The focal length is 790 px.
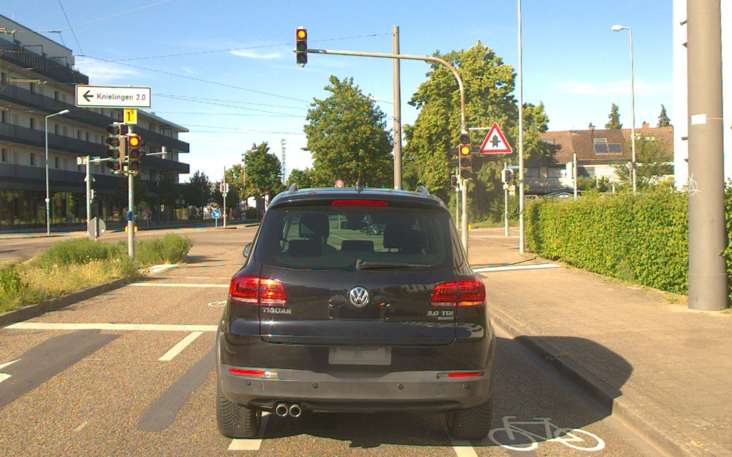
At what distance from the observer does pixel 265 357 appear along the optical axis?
4667mm

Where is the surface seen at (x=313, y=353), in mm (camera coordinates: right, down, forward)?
(-308, 703, 4691)

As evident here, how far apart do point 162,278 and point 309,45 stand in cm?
651

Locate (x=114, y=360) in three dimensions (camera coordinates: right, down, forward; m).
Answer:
(-2.49, 1.25, 7.84)

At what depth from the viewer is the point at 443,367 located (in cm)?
476

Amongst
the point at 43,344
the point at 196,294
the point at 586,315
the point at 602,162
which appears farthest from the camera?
the point at 602,162

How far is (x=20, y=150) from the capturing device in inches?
2555

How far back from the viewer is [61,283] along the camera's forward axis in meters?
13.4

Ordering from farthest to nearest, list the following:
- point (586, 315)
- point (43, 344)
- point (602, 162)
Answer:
1. point (602, 162)
2. point (586, 315)
3. point (43, 344)

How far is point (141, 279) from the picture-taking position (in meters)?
16.6

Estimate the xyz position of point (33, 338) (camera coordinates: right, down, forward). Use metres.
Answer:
(-3.85, 1.22, 9.19)

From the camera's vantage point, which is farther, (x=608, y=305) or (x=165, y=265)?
(x=165, y=265)

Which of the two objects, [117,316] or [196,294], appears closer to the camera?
[117,316]

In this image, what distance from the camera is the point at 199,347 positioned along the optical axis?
28.4 ft

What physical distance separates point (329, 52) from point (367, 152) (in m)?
48.3

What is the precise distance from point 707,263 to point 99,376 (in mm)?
7967

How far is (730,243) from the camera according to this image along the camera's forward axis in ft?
35.6

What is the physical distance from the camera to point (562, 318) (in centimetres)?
1041

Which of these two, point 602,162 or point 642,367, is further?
point 602,162

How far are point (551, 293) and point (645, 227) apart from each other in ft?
7.16

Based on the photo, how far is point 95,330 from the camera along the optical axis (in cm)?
971

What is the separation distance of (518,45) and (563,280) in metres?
10.0

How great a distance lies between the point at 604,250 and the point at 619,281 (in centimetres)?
131
